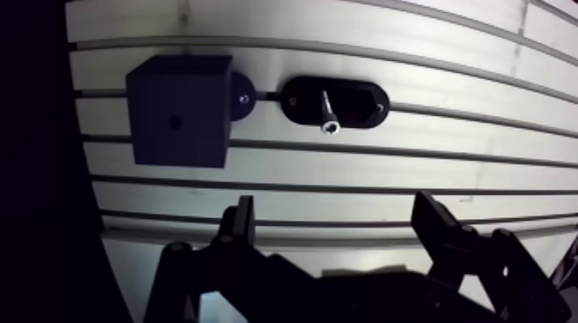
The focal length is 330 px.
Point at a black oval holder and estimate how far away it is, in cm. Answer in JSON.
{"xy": [302, 101], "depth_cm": 29.3}
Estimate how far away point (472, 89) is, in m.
0.30
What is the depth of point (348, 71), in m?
0.29
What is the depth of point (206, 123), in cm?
23.7
